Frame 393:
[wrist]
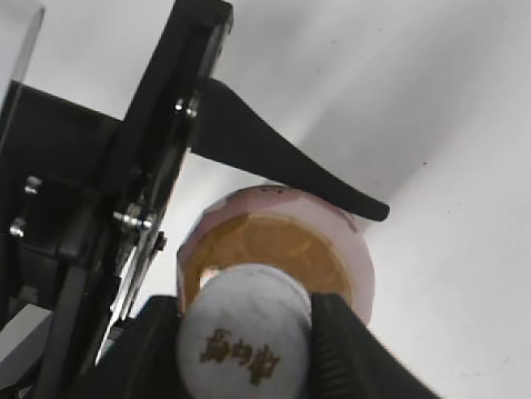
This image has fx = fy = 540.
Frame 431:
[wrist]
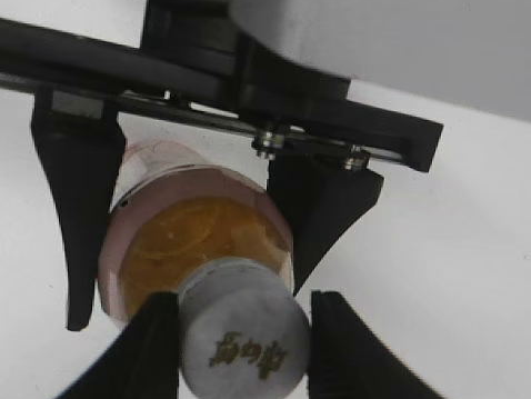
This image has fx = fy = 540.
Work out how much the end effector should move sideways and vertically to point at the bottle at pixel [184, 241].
1.6 cm left; 0.8 cm up.
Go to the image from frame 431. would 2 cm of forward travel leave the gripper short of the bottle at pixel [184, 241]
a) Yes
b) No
a
